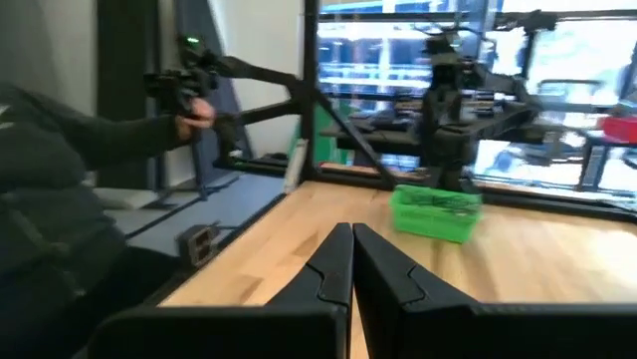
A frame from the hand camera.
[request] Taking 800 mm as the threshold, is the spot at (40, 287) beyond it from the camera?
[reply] No.
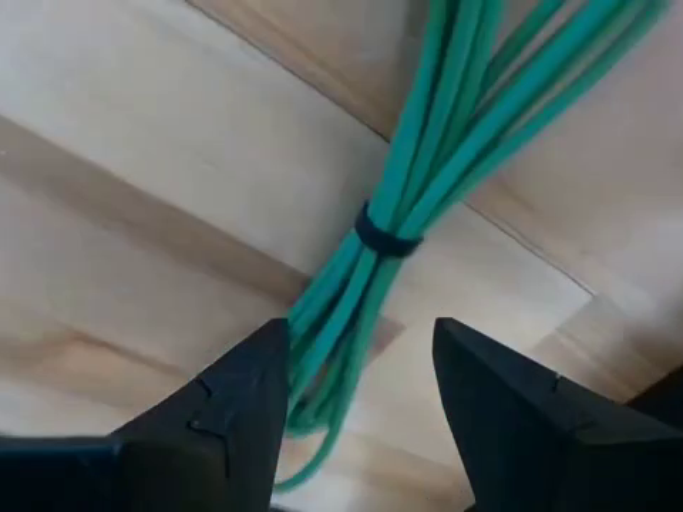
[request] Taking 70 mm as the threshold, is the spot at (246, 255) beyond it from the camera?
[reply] Yes.
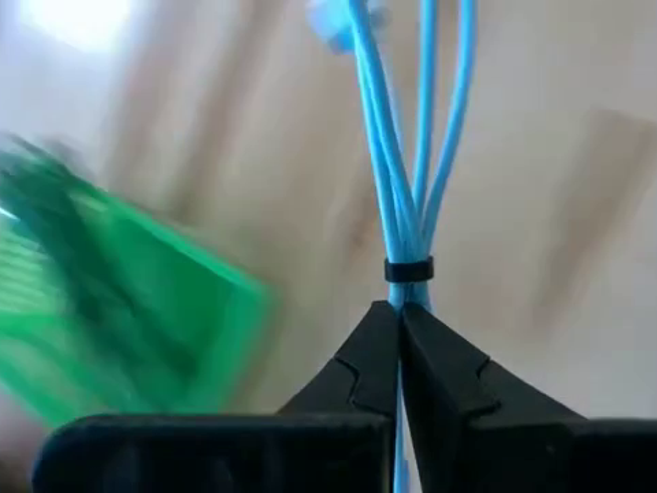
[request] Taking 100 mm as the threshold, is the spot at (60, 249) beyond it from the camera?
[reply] Yes.
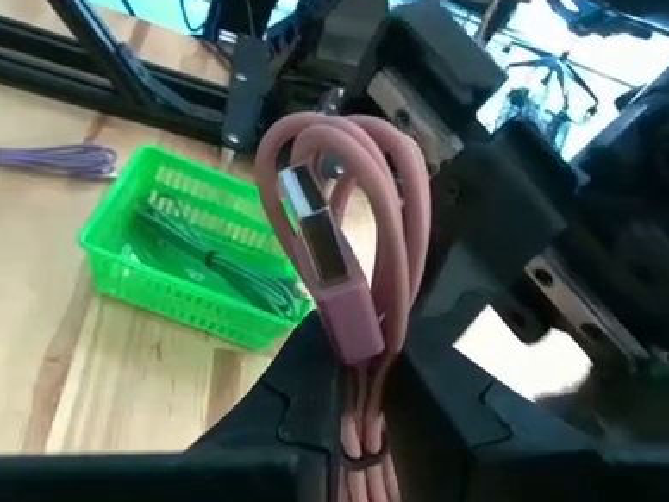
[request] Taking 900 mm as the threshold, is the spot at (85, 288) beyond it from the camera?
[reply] No.
